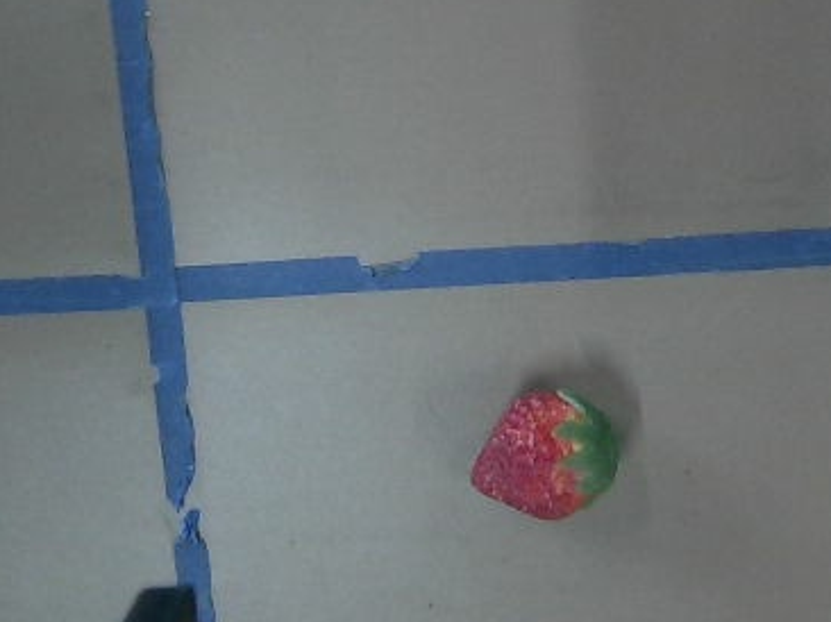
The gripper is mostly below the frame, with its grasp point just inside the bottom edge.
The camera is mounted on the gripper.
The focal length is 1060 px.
How much farther forward along the gripper's axis is the strawberry than the fingertips, in centimetres?
9.4 cm.
What's the horizontal offset of the strawberry from the tool tip in this view, in centimetres?
1.5 cm to the right.
